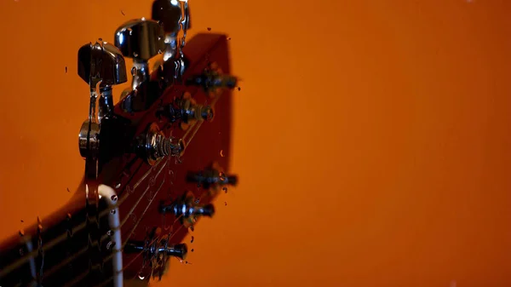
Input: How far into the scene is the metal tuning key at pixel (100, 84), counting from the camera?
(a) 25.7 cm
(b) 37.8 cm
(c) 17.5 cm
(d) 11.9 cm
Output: (a)
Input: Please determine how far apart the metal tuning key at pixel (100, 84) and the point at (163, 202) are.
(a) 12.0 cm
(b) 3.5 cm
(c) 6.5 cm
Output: (c)
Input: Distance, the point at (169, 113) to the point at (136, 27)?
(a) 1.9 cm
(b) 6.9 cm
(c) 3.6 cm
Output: (c)
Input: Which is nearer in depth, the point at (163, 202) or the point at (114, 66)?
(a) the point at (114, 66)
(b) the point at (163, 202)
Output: (a)
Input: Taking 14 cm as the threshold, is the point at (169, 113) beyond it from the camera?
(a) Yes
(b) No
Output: (a)
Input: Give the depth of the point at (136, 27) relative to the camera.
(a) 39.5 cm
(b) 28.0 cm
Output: (b)
